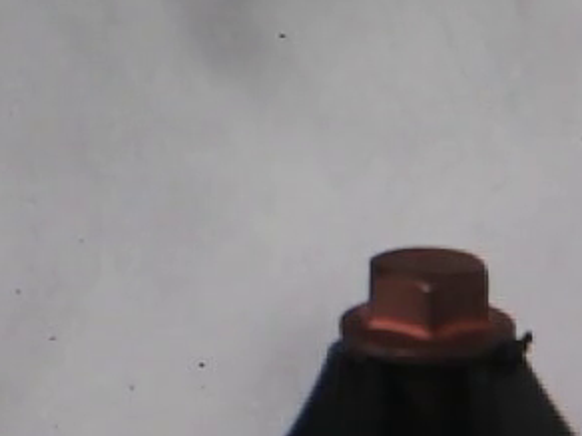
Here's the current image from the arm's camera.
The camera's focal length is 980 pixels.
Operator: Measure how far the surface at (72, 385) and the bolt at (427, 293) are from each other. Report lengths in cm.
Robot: 25.6 cm
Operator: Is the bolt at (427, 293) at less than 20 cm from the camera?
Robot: yes
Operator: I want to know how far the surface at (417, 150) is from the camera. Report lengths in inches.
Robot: 12.0 in
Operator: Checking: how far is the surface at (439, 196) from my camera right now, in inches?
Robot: 12.0 in
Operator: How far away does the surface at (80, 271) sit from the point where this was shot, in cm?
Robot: 33.4 cm
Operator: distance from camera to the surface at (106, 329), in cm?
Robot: 33.4 cm
